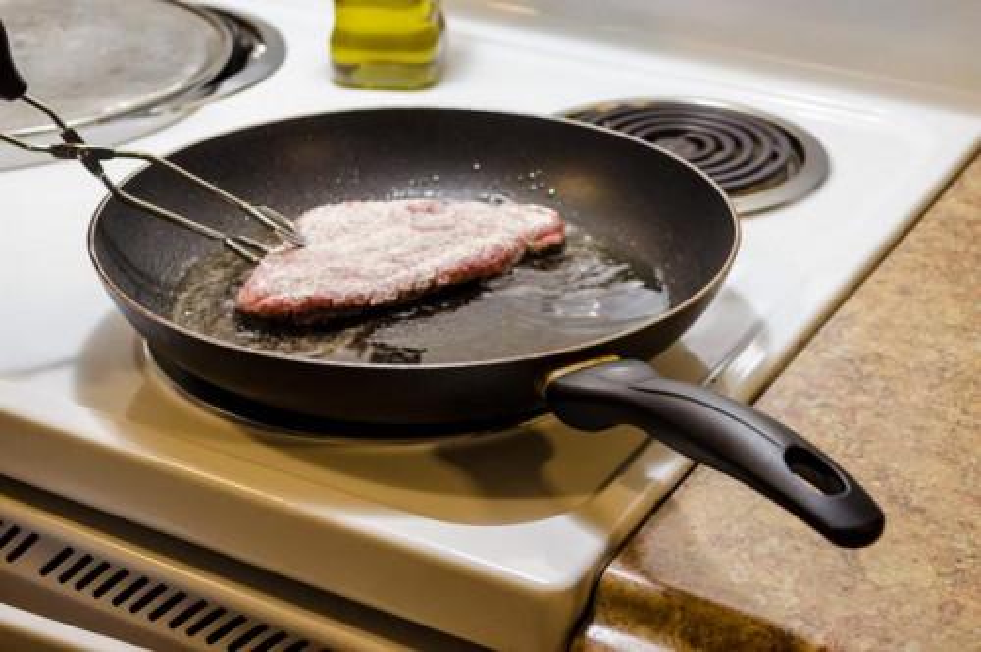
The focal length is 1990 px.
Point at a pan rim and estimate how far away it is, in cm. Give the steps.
Location: (428, 366)
Endpoints: (93, 260), (740, 242)
Apparent size = sqrt((740 - 93)^2 + (260 - 242)^2) = 647 px
Real size: about 27.9 cm
Depth = focal length * real size / apparent size = 1990 * 27.9 / 647 = 85.8 cm
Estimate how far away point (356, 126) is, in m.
1.141
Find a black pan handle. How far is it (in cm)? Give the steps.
Location: (722, 442)
Endpoints: (569, 372), (883, 517)
Apparent size = sqrt((883 - 569)^2 + (517 - 372)^2) = 346 px
Real size: about 13.6 cm
Depth = focal length * real size / apparent size = 1990 * 13.6 / 346 = 78.2 cm
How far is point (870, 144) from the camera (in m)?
1.225
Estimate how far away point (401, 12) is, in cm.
131.6
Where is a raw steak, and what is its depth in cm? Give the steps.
Location: (391, 256)
Endpoints: (242, 287), (560, 220)
Apparent size = sqrt((560 - 242)^2 + (287 - 220)^2) = 325 px
Real size: about 16.6 cm
Depth = focal length * real size / apparent size = 1990 * 16.6 / 325 = 101.6 cm
